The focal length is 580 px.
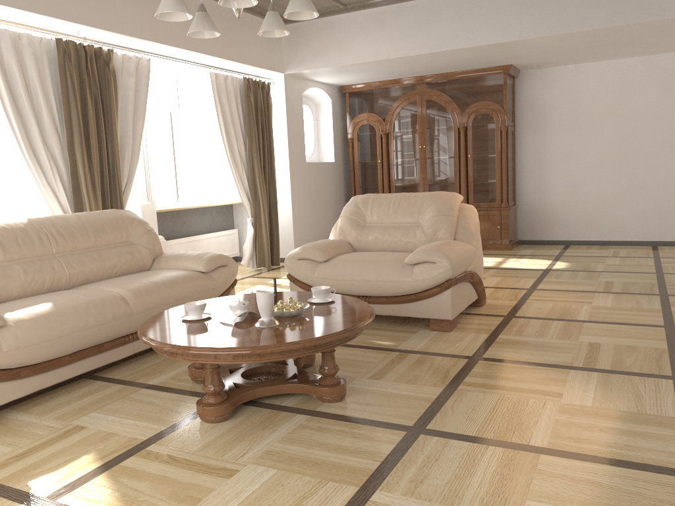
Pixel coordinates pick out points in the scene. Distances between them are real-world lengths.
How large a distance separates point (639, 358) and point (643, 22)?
358cm

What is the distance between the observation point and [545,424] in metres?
2.42

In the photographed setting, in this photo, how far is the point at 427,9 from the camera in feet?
20.1

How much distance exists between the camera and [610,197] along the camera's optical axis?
7404mm

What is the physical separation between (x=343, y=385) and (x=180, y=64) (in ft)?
15.2

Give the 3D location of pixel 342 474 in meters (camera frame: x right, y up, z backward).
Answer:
(0.02, -0.80, -2.10)

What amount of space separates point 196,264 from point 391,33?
12.2 ft

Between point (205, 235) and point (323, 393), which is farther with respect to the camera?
point (205, 235)

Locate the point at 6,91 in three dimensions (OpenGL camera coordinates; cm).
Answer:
(-233, 114, -411)

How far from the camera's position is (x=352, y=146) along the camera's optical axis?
8.37 metres

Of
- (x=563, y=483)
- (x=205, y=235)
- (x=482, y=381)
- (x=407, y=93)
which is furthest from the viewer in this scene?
(x=407, y=93)

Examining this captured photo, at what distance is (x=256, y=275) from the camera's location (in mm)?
6502

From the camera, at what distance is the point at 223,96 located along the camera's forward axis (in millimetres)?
6277

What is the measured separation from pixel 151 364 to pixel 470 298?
2248 mm

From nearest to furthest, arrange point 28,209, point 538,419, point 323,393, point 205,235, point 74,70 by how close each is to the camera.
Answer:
point 538,419
point 323,393
point 74,70
point 28,209
point 205,235

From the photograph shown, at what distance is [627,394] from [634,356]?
2.01 feet

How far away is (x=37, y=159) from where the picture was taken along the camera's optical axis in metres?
4.40

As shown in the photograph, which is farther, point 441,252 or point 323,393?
point 441,252

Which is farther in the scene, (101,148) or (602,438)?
(101,148)

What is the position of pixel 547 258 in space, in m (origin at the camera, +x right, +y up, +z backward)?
(2.40, -0.06, -6.68)

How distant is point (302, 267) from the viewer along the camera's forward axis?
428 cm

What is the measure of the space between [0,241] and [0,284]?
0.28 metres

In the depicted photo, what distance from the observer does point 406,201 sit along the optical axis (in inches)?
180
